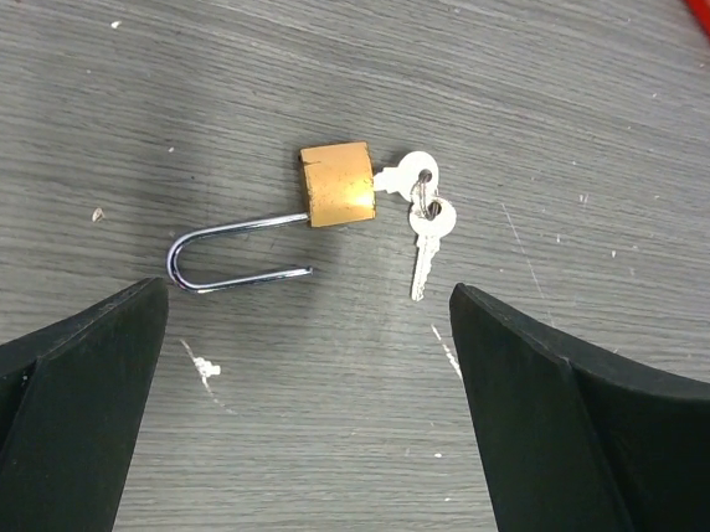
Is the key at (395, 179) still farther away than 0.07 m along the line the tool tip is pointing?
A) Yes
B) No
B

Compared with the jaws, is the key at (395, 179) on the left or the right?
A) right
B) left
A

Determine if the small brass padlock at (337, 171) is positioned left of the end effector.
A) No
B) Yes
A

